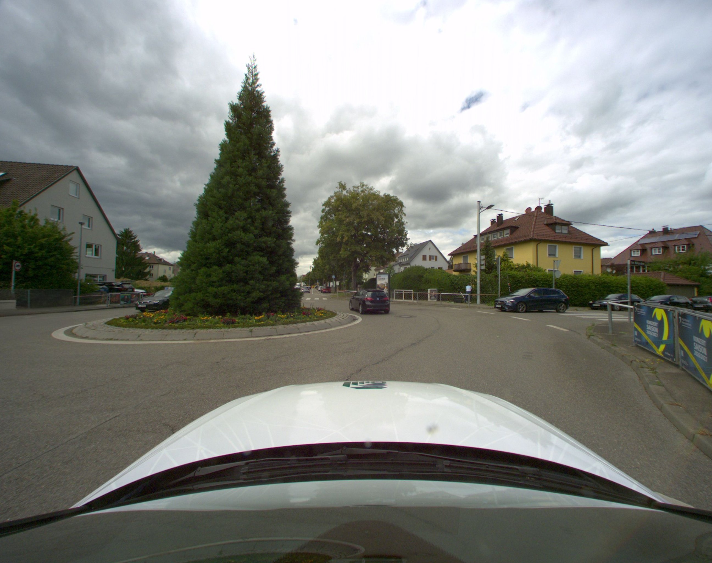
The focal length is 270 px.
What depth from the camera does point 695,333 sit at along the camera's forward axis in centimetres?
805

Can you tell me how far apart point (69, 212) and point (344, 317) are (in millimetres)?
30507

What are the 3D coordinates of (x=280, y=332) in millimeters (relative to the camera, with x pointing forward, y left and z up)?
(8627, 2620, -1675)

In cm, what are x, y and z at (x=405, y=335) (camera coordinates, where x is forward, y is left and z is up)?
(841, -140, -172)

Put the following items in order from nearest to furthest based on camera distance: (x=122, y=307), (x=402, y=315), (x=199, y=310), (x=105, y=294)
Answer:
(x=199, y=310)
(x=402, y=315)
(x=122, y=307)
(x=105, y=294)

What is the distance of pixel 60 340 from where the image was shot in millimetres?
7523

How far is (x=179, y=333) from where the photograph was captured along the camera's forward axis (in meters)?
7.80

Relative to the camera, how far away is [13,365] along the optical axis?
17.5 ft

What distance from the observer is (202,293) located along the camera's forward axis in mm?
10603

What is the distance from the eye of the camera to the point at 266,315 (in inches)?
421

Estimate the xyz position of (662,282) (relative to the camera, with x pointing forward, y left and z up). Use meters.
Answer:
(25.38, -28.74, -0.24)

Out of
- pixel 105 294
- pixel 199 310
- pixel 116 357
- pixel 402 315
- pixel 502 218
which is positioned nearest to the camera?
pixel 116 357

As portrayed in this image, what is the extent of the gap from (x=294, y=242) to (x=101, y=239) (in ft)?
95.0

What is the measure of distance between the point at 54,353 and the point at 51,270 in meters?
18.9

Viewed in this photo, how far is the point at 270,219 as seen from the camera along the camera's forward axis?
12.0 m

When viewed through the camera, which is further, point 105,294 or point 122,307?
point 105,294

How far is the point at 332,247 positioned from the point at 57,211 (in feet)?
85.2

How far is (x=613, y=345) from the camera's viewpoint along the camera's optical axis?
6.34m

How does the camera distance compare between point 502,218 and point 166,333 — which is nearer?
point 166,333

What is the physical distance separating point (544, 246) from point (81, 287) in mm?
42811

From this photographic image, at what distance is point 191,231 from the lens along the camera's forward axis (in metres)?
11.7

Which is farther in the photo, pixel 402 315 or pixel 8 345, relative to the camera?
pixel 402 315

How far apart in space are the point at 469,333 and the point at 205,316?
9482 millimetres
